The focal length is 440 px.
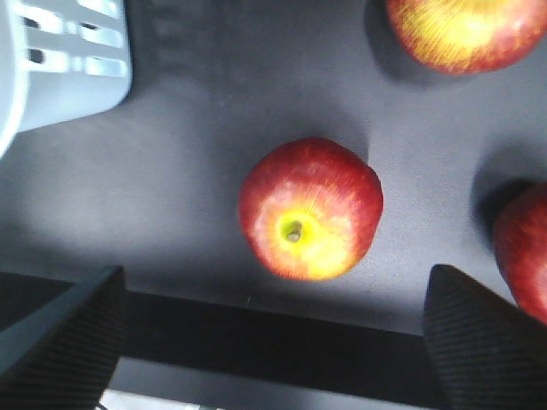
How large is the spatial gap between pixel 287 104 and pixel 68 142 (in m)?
0.160

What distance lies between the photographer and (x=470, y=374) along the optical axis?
0.097 metres

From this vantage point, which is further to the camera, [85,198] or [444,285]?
[85,198]

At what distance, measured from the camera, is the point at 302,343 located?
27.5 centimetres

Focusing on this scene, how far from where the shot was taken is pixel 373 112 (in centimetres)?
27.5

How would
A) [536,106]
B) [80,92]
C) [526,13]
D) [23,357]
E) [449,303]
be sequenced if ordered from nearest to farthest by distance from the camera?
[23,357] < [449,303] < [526,13] < [80,92] < [536,106]

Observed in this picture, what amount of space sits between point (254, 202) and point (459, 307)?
0.444ft

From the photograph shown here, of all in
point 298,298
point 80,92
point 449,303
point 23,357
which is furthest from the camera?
point 298,298

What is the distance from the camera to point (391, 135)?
27.7cm

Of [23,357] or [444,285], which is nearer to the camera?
[23,357]

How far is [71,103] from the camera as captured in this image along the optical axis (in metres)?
0.218

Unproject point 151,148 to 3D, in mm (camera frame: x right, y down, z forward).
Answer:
(-85, -40, 306)

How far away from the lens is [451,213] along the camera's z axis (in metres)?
0.282

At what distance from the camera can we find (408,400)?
0.758 ft

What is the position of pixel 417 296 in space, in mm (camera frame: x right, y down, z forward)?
(97, 62, 299)

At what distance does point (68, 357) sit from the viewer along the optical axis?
0.289 feet

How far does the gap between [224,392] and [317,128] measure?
6.53 inches

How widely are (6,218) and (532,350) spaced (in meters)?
0.359

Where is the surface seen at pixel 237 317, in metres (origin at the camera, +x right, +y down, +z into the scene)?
(-0.024, 0.076, 0.297)

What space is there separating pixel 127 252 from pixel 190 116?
11.3 centimetres

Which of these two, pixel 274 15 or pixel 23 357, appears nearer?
pixel 23 357

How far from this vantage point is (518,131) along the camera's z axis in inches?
10.41

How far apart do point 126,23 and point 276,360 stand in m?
0.231
